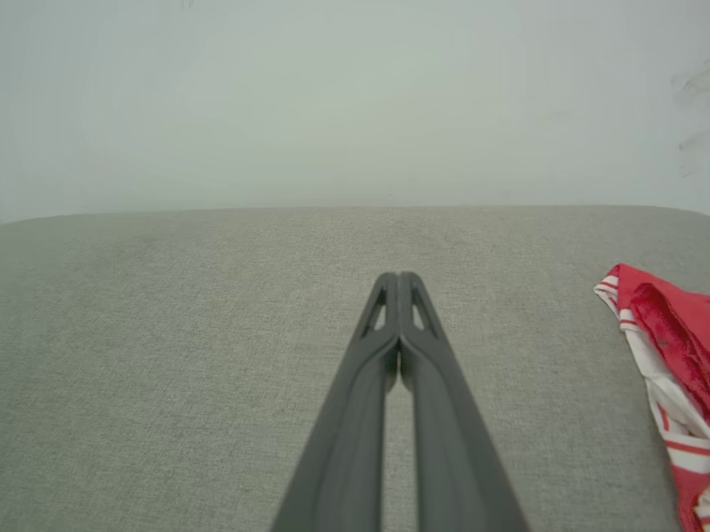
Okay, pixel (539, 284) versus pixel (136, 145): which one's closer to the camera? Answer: Pixel (539, 284).
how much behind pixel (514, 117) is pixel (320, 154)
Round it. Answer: ~10 cm.
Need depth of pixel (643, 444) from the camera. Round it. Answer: ~19 cm.
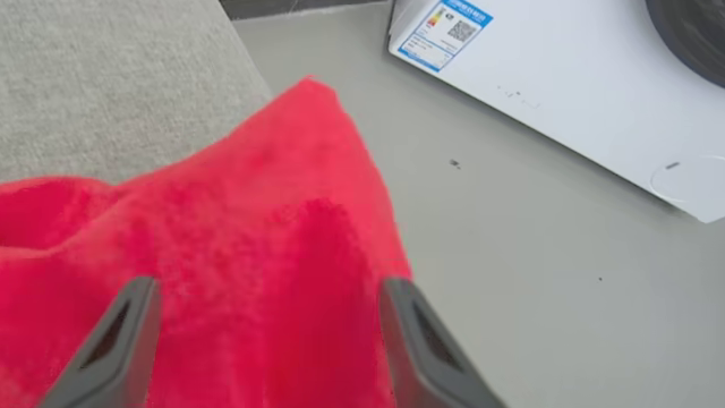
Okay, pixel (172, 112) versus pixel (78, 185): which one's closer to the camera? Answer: Pixel (78, 185).
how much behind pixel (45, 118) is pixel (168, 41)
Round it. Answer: ~5 cm.
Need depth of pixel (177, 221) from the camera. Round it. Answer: ~12 cm.
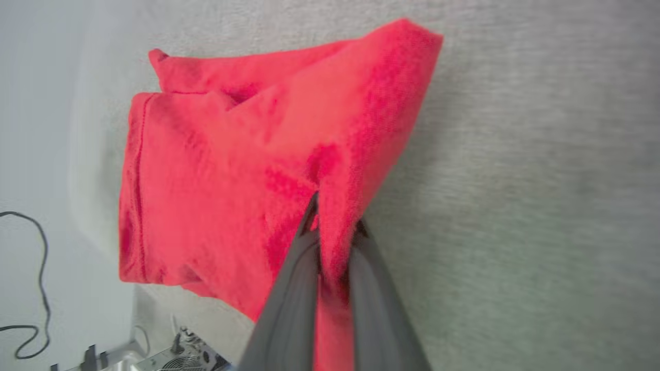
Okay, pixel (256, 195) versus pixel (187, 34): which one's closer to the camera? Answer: Pixel (256, 195).
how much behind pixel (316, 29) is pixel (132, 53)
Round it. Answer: ~13 cm.
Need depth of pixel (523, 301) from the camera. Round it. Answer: ~10 cm.
